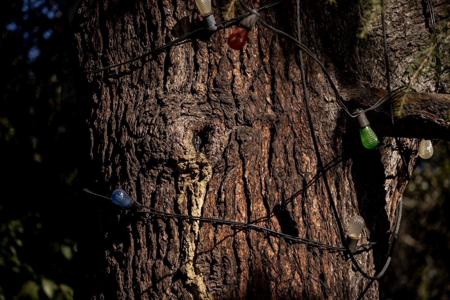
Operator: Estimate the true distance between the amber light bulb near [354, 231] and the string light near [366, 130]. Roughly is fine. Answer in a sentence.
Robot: It's about 199 millimeters.
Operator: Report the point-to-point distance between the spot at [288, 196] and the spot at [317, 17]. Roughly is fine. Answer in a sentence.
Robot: It comes to 376 millimeters.
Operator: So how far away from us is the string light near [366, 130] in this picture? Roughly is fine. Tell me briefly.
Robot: Close to 754 millimeters.
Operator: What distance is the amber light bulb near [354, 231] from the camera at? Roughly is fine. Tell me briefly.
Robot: Approximately 803 millimeters.
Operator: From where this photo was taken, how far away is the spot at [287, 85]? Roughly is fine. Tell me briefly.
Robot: Around 815 millimeters.
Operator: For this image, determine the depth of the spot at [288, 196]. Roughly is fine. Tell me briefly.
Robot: Somewhere near 786 millimeters.
